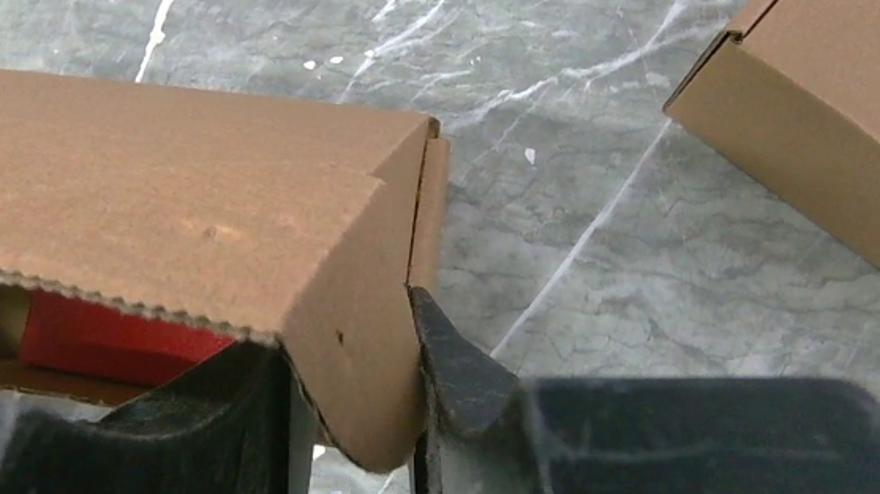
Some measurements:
To push the larger brown cardboard box at pixel 779,93 off the nearer of the photo's left and right edges, which side of it do I poke, right or left? Left.
Would moving the gripper right in the camera's view bring it closer to the red block at pixel 75,336? No.
In the camera image, with column numbers increasing leftward, does the red block at pixel 75,336 have a larger or smaller column number than the gripper? Larger.
